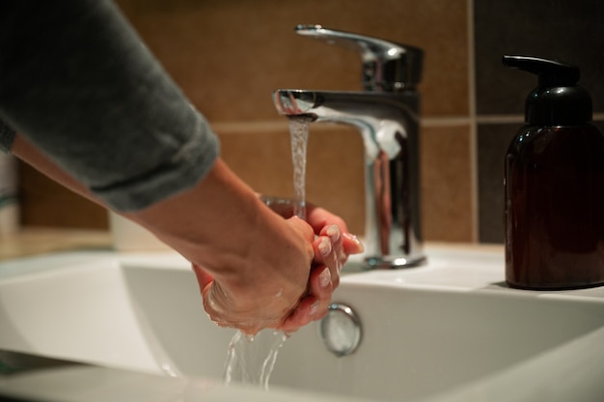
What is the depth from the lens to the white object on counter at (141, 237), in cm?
89.7
